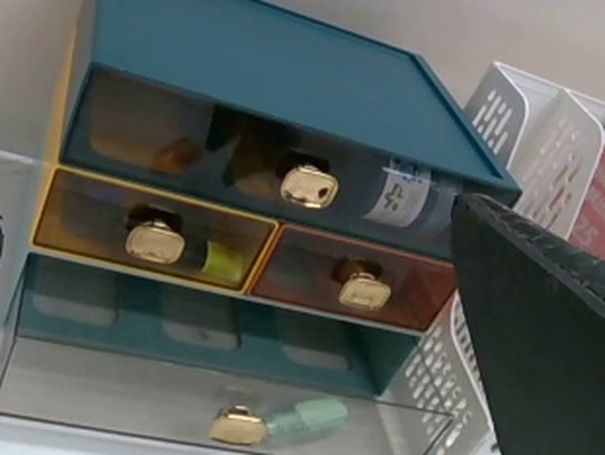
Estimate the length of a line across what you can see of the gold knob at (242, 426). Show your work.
True span ≈ 3.7 cm
Endpoints: (213, 423), (267, 429)
Span in the image = √((267 - 213)² + (429 - 423)²) = 54 px
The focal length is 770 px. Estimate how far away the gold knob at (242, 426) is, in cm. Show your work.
Distance from the camera = focal length · true span / span in the image = 770 · 3.7 / 54 = 52.8 cm
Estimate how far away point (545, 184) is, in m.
0.698
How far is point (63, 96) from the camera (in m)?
0.570
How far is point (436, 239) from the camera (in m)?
0.567
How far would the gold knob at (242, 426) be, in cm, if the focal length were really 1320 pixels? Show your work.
Distance from the camera = focal length · true span / span in the image = 1320 · 3.7 / 54 = 90.4 cm
